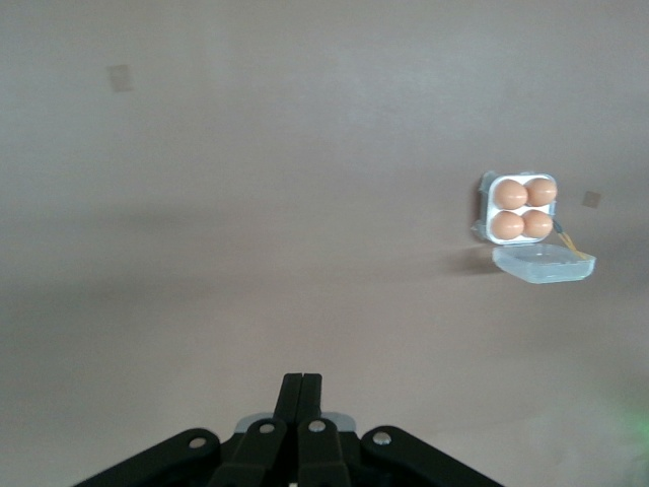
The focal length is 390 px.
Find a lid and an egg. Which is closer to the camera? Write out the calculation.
Lid: pixel (534, 263), depth ~ 49.2 cm
Egg: pixel (508, 225), depth ~ 54.8 cm
Comparison: 49.2 < 54.8
Closer: lid
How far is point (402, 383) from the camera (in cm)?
64.7
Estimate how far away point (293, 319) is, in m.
0.586
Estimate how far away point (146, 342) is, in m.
0.559
